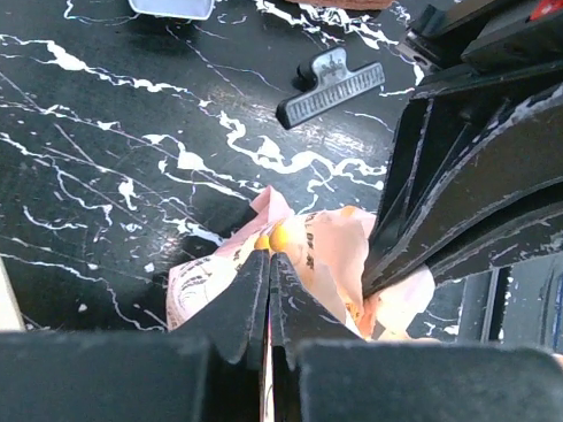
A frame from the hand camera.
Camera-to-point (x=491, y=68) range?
11.1 centimeters

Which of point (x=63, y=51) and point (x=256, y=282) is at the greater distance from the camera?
Point (x=63, y=51)

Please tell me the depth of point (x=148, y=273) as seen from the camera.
30.4 centimeters

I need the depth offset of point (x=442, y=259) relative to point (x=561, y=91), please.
6.2 centimeters

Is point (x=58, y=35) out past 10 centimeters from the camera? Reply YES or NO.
YES

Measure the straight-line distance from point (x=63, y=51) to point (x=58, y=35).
1.2 centimeters

